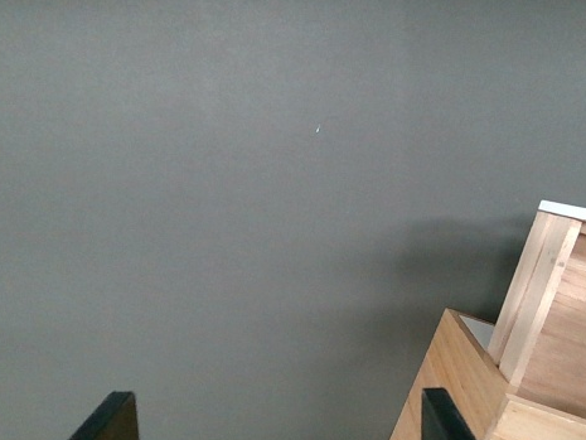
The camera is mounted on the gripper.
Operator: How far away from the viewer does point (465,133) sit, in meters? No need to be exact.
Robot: 0.53 m
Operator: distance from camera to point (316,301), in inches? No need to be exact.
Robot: 23 in
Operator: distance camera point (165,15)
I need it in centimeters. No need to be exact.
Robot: 54 cm
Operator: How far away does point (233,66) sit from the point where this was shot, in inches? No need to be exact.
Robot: 21 in
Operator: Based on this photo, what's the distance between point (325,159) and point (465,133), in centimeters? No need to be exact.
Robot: 16 cm
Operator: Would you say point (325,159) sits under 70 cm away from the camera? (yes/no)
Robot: Yes
